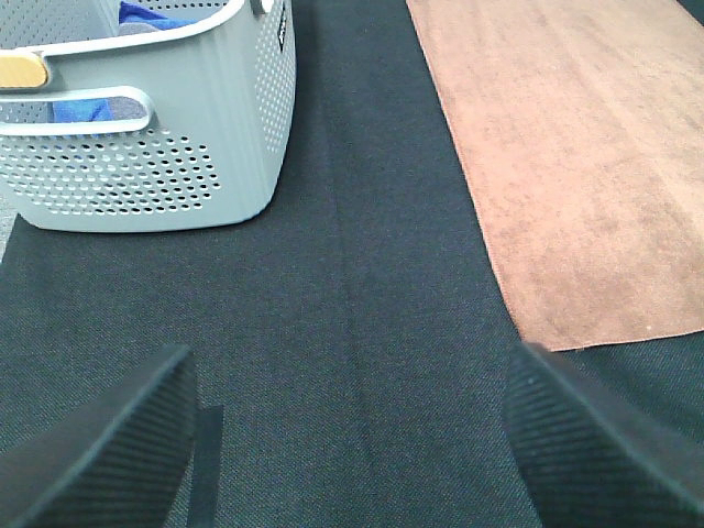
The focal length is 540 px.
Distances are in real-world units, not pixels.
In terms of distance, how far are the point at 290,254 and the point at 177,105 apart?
0.150 metres

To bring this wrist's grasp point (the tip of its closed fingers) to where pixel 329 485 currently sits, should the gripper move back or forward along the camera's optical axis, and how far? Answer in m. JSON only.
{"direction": "forward", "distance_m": 0.215}

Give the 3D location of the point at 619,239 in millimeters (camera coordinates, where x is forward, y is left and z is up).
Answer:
(446, -220, 1)

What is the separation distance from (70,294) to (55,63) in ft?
0.630

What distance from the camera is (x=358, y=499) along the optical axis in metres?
0.330

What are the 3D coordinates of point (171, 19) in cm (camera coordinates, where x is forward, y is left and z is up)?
(68.3, 22.3, 27.5)

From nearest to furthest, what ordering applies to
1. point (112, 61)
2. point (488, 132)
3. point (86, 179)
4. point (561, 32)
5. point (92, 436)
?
point (92, 436)
point (112, 61)
point (86, 179)
point (488, 132)
point (561, 32)

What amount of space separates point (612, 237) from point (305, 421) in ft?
0.941

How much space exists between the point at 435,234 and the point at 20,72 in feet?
1.032

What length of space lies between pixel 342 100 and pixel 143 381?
520mm

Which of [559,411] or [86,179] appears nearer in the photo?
[559,411]

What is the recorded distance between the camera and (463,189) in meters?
0.492

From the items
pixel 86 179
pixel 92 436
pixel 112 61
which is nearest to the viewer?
pixel 92 436

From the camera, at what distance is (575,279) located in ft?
1.388

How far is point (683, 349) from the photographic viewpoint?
15.01 inches

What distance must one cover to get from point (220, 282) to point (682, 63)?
53.8 centimetres

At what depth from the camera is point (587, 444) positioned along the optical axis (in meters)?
0.086

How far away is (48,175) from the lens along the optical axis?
42.0 cm

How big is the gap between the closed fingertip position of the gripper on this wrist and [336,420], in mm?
257

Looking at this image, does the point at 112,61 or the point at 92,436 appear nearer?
the point at 92,436

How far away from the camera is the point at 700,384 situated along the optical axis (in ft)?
1.195

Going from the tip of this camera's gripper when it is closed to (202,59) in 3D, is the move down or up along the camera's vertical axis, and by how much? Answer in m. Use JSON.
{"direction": "up", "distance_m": 0.147}

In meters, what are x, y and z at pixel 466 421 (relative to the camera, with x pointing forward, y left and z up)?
(0.357, -0.076, -0.119)

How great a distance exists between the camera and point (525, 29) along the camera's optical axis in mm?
654

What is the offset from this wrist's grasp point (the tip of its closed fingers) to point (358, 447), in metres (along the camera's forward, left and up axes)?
(0.229, -0.005, -0.101)

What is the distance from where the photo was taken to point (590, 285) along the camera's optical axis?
419 mm

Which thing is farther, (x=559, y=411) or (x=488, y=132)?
(x=488, y=132)
